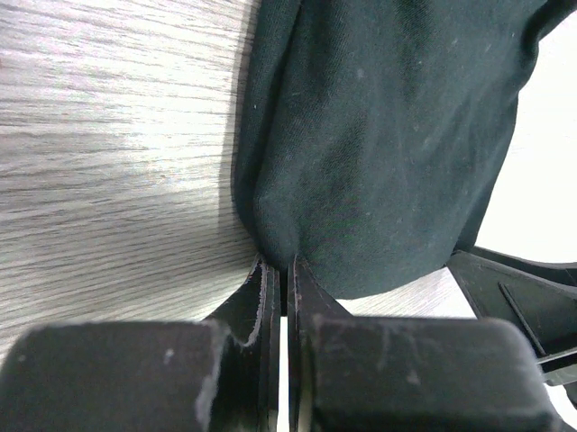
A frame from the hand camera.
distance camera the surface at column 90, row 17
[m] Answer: About 0.082 metres from the camera.
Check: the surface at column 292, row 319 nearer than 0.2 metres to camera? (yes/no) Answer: yes
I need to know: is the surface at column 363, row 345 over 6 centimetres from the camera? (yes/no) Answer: no
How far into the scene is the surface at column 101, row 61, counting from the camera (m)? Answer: That's 0.086 metres.
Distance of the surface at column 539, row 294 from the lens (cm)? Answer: Approximately 22.0 centimetres.
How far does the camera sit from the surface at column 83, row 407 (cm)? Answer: The camera is 3.0 centimetres from the surface at column 83, row 407.
